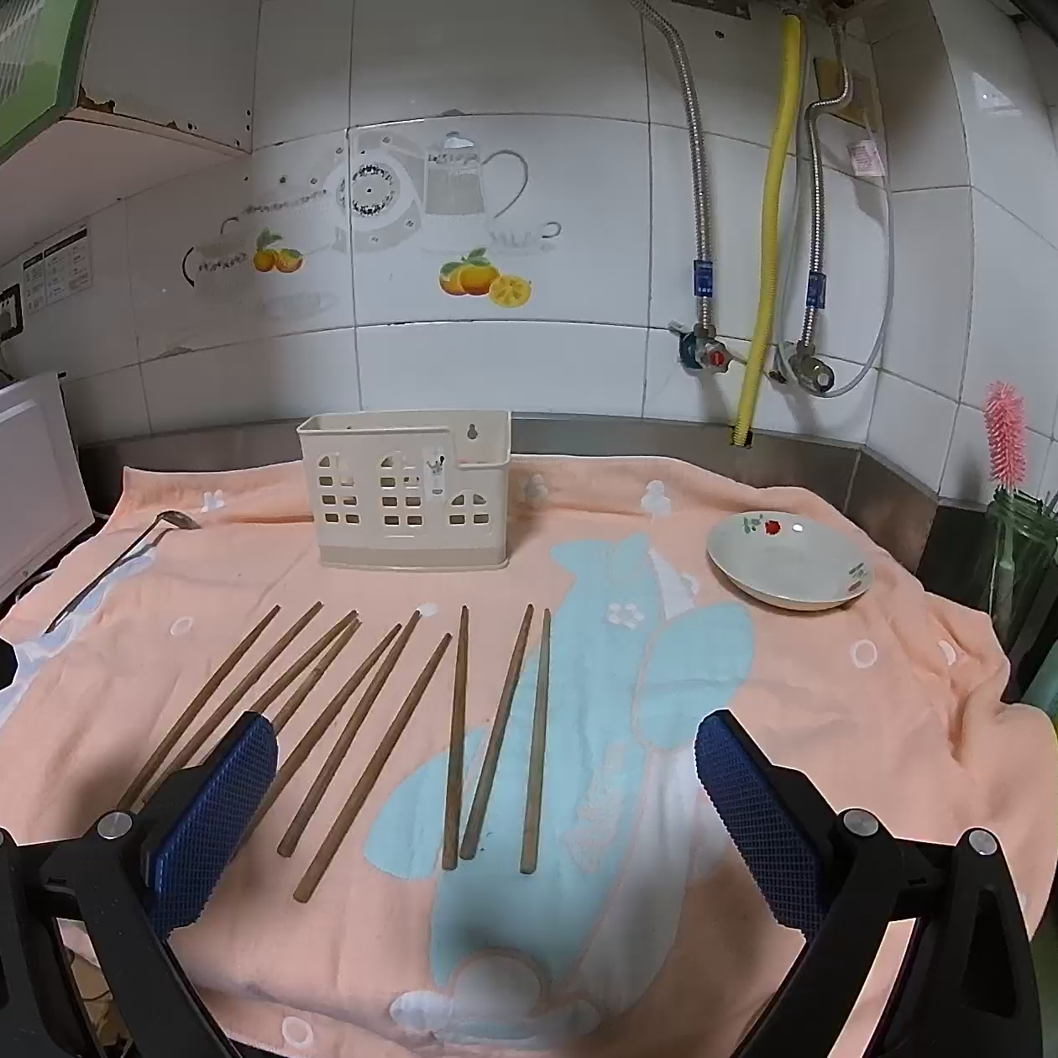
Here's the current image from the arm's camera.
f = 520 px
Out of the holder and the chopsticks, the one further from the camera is the holder.
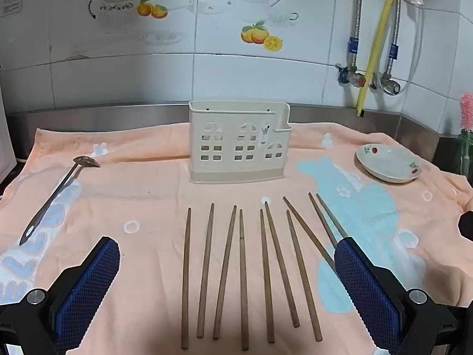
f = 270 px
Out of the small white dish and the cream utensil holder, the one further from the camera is the small white dish.
